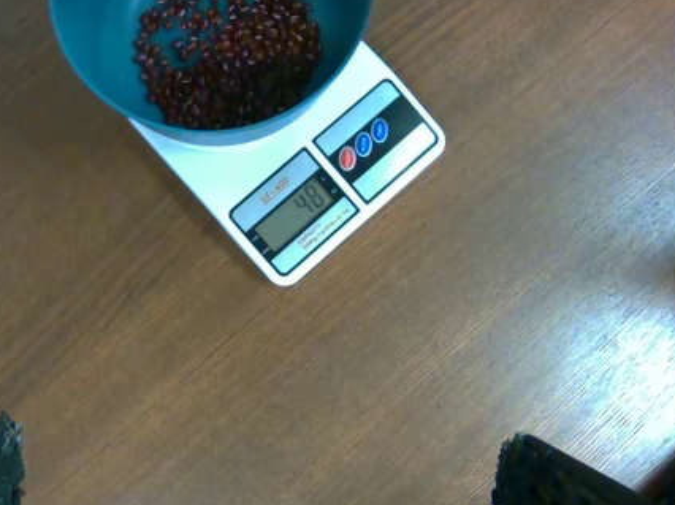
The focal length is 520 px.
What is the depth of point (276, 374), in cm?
34.1
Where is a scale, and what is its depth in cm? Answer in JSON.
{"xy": [293, 187], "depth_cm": 33.5}
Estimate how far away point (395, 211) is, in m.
0.353
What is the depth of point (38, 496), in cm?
33.3
